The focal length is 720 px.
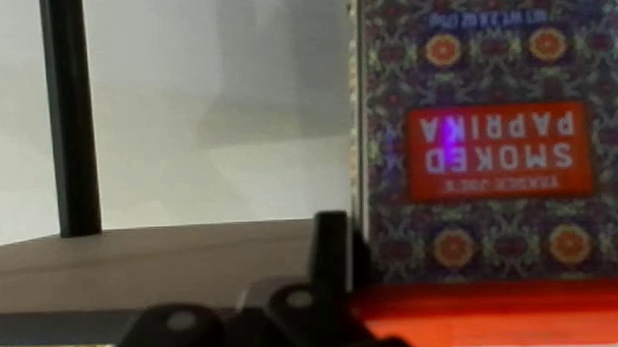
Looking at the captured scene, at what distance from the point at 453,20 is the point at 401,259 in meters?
0.06

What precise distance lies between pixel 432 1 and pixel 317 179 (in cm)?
48.8

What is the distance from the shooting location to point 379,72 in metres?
0.15

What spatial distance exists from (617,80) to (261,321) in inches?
3.44

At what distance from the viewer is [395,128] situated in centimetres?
15.0

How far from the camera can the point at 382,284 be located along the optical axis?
0.453ft

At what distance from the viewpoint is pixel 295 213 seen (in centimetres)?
65.3

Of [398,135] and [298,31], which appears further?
[298,31]

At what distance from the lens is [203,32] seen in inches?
25.69

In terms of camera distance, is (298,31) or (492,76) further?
(298,31)

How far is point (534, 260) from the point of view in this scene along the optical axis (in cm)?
13.5

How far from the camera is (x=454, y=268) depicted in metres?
0.14

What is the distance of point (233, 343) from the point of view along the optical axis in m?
0.12

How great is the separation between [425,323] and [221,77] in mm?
539

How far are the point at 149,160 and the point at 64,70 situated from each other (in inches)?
6.67

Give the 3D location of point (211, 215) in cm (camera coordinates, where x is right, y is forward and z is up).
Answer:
(-8.9, 67.2, -3.9)

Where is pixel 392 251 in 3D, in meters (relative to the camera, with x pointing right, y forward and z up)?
(0.016, 0.140, -0.015)

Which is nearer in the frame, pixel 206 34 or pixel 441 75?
pixel 441 75

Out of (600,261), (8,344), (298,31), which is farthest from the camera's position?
(298,31)

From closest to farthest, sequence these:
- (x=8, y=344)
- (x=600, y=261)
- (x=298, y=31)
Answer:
(x=600, y=261) → (x=8, y=344) → (x=298, y=31)

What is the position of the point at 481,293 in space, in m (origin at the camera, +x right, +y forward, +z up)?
(0.033, 0.134, -0.023)

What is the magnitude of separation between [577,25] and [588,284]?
56 millimetres

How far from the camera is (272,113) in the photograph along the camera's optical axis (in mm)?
648
